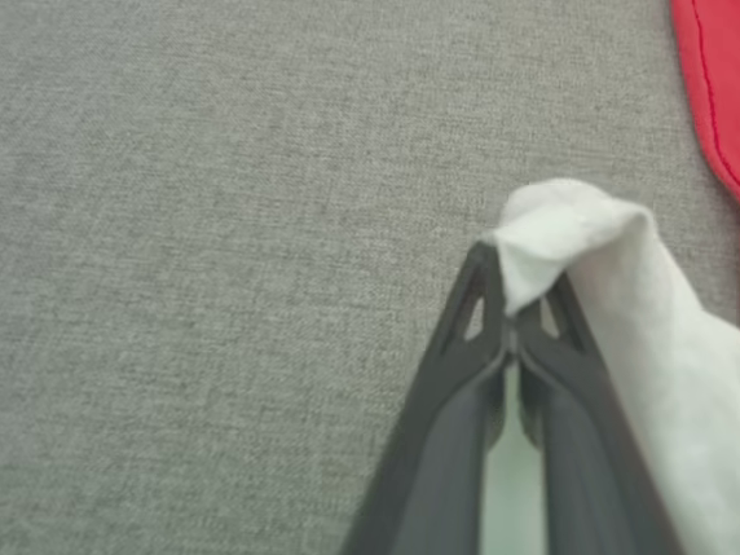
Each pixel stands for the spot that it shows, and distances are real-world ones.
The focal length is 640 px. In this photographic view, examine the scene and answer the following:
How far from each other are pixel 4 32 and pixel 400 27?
0.409ft

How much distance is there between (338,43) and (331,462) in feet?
0.43

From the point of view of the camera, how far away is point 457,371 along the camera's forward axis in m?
0.08

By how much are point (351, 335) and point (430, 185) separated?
47mm

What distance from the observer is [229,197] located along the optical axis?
6.58 inches

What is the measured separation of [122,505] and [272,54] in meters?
0.13

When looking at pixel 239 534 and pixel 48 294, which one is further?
pixel 48 294

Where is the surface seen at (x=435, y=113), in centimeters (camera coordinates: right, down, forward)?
(1.9, -4.8, 18.0)

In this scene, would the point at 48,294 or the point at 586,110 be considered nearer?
the point at 48,294

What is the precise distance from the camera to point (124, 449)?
13.5 centimetres

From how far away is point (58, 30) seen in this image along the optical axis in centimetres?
21.2

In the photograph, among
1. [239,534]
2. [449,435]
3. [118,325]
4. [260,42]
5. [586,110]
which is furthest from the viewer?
[260,42]

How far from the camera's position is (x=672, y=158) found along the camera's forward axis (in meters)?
0.17

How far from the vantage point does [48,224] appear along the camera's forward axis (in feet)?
0.55

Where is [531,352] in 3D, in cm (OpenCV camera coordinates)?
(1.9, 0.9, 7.5)

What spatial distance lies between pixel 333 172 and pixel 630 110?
0.09 metres

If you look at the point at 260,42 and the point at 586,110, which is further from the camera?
the point at 260,42

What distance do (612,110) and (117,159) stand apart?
0.14 meters

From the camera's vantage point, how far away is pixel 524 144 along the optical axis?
172 millimetres

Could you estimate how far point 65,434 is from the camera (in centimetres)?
13.8

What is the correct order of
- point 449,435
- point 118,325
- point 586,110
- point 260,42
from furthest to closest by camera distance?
1. point 260,42
2. point 586,110
3. point 118,325
4. point 449,435

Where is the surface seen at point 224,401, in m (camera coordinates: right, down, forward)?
(-0.029, 0.025, 0.138)

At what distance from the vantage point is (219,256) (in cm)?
15.7
